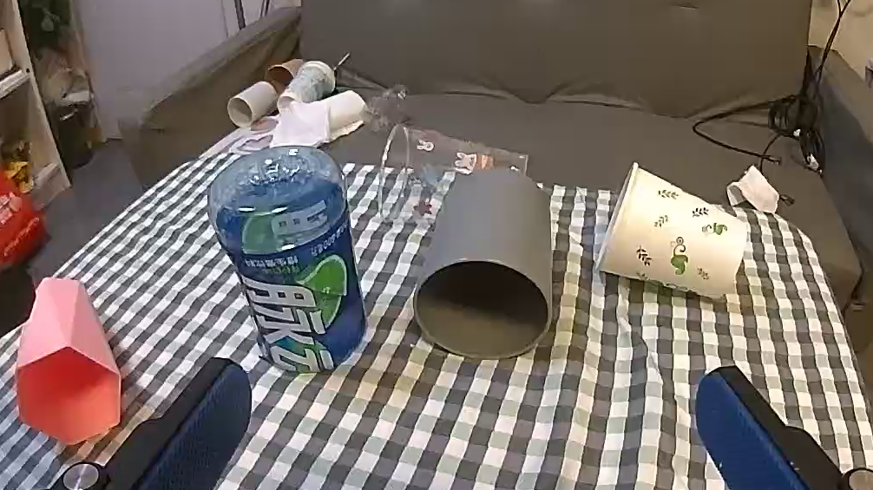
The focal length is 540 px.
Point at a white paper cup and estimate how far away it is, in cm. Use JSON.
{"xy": [666, 236], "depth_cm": 29.4}
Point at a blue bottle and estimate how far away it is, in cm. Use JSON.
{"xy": [276, 205], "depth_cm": 23.2}
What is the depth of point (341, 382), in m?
0.273
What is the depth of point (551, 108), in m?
1.076
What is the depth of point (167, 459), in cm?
6.9
